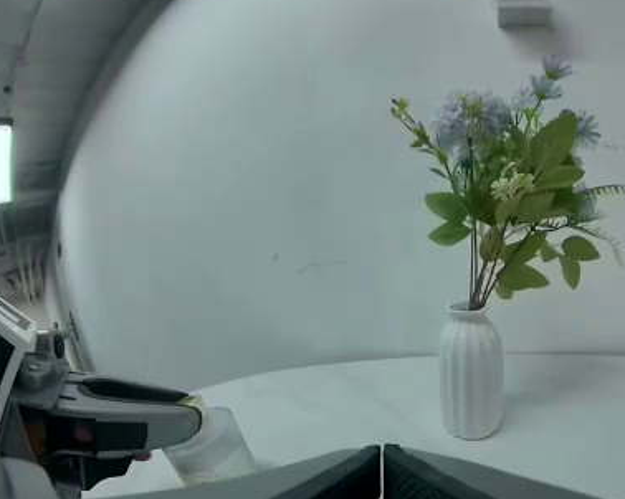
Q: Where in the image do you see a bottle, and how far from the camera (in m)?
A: 209,443, 0.144 m
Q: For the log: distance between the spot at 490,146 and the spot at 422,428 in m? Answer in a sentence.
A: A straight line from the spot at 490,146 to the spot at 422,428 would be 0.257 m long.
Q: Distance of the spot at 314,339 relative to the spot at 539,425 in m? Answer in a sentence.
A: The straight-line distance between the spot at 539,425 and the spot at 314,339 is 0.398 m.
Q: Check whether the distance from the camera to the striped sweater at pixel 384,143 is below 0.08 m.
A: This photo doesn't show any striped sweater.
